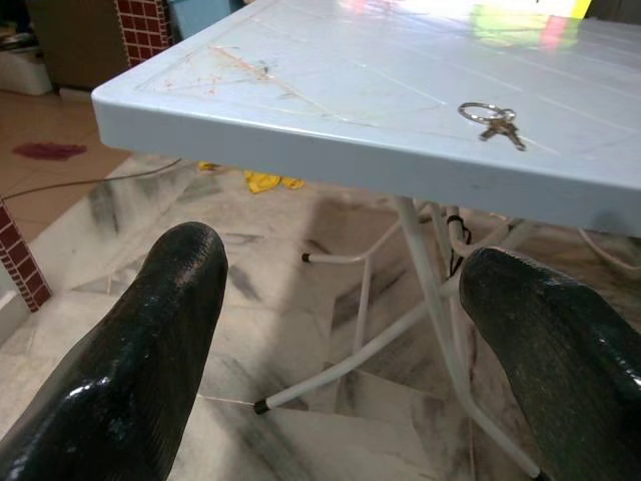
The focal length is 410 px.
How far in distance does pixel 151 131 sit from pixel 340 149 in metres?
0.150

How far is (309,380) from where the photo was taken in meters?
0.852

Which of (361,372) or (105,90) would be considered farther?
(361,372)

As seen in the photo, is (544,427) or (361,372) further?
(361,372)

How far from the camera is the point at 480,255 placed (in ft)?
0.327

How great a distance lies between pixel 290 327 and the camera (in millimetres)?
1017

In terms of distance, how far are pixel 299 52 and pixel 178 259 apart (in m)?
0.430

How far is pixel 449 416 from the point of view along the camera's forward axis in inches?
34.88

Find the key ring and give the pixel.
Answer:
(492, 117)

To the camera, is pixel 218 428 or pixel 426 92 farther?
pixel 218 428

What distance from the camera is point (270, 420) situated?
0.856m

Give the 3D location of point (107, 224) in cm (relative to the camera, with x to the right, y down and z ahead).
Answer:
(-67.1, -4.2, 125.6)

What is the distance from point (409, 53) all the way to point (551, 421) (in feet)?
1.618

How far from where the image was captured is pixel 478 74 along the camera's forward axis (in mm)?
444

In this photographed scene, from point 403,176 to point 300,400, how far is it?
0.715 metres

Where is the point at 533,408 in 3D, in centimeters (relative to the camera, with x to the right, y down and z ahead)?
(4.0, 3.2, 7.7)

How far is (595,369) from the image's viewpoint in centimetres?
6.1

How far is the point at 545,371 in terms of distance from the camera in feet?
0.238
